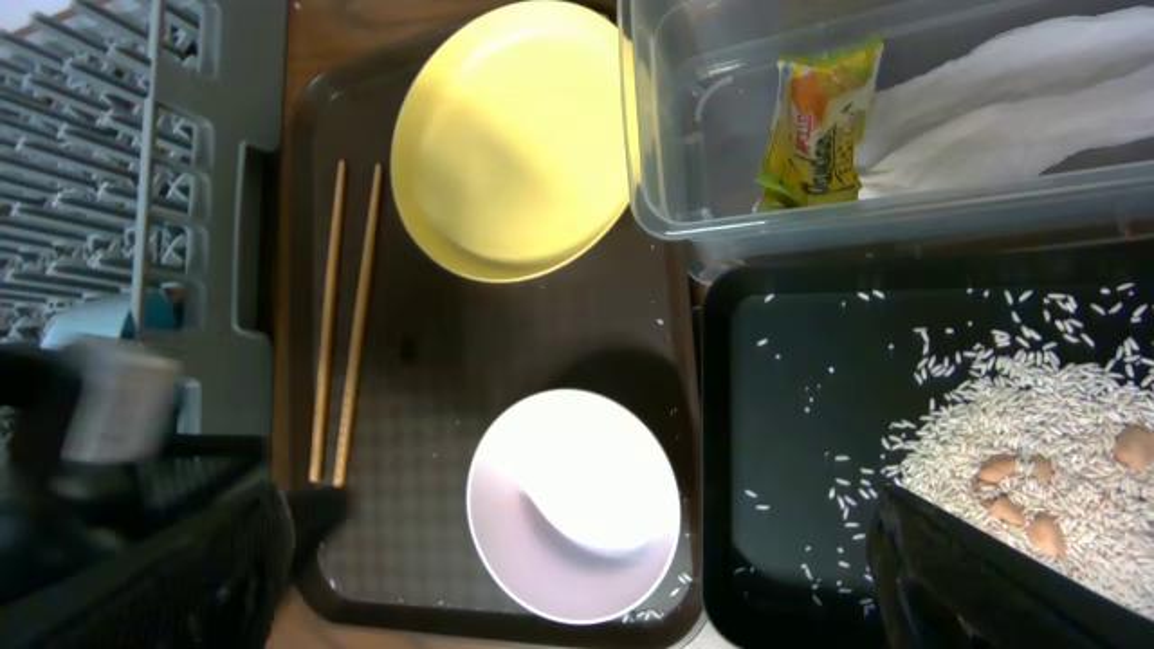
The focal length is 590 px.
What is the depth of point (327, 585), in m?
0.412
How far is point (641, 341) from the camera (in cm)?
34.7
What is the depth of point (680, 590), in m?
0.324
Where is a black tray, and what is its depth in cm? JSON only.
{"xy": [770, 440], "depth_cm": 31.6}
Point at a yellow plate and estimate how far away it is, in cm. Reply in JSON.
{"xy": [507, 164], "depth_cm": 39.1}
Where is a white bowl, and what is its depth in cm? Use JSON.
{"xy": [574, 502], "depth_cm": 35.0}
